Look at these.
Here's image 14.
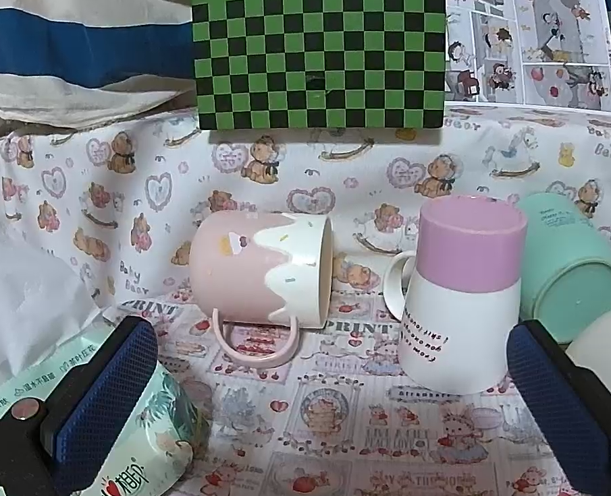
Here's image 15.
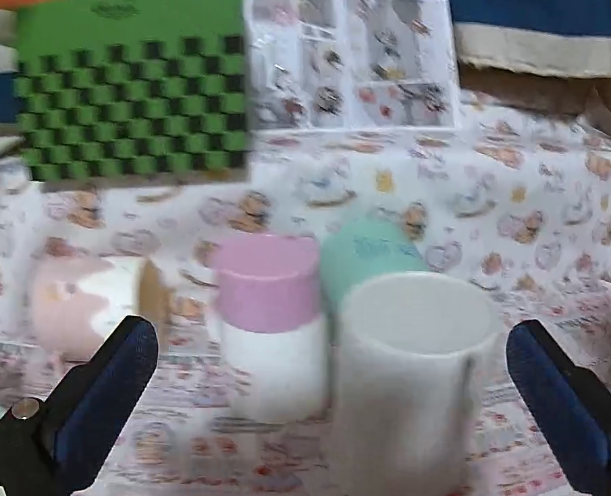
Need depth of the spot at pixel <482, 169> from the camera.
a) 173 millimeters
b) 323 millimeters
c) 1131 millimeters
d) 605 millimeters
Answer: b)
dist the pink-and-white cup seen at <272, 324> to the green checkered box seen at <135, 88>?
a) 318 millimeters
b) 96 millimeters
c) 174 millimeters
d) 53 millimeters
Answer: c)
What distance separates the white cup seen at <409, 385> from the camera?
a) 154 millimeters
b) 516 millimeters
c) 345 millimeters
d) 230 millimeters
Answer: a)
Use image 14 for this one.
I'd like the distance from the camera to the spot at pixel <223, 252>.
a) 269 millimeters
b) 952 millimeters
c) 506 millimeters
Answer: a)
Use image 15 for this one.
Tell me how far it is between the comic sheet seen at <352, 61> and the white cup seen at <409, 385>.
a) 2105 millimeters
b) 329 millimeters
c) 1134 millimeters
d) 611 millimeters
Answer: b)
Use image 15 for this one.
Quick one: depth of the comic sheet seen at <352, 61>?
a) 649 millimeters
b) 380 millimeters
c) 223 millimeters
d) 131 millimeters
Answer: b)
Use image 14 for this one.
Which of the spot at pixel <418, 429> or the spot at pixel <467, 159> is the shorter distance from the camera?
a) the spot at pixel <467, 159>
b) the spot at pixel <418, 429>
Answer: b)
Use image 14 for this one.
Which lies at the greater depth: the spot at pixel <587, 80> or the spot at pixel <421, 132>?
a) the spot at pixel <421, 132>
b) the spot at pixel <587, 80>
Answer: b)
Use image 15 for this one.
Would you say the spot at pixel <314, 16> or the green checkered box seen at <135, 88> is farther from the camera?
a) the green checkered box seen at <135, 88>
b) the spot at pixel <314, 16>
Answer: b)
